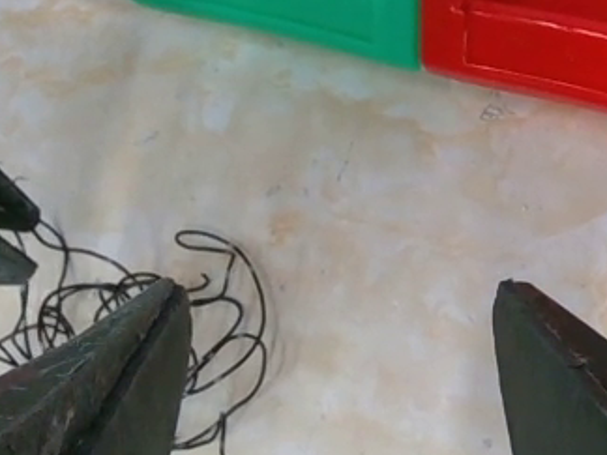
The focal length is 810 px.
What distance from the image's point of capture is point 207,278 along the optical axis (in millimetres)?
314

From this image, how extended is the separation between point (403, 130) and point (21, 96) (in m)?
0.179

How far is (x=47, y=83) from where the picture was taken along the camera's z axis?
1.185 feet

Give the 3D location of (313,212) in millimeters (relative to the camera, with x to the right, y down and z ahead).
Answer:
(4, -6, 300)

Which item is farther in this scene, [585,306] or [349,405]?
[349,405]

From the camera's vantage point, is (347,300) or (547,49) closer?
(547,49)

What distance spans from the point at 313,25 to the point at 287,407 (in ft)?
0.440

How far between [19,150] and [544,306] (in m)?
0.290

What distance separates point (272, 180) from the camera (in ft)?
1.014

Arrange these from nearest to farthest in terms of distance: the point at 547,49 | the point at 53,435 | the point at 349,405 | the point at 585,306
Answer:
the point at 53,435 < the point at 547,49 < the point at 585,306 < the point at 349,405

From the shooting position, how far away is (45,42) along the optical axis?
14.36 inches

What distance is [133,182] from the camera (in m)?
0.334

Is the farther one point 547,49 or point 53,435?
point 547,49

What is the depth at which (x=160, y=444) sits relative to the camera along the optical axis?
13.1 centimetres

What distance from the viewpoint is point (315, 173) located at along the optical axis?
0.992 ft

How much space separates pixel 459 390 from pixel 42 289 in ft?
0.586

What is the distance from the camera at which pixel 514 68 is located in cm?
24.1

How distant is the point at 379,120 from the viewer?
0.295 meters

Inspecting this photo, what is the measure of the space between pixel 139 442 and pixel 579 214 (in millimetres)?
187

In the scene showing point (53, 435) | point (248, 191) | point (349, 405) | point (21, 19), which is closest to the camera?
point (53, 435)

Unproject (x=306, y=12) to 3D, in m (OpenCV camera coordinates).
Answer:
(0.001, -0.073, 0.271)

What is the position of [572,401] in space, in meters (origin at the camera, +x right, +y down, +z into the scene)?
(0.032, 0.021, 0.096)

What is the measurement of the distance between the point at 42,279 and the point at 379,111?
15.8cm
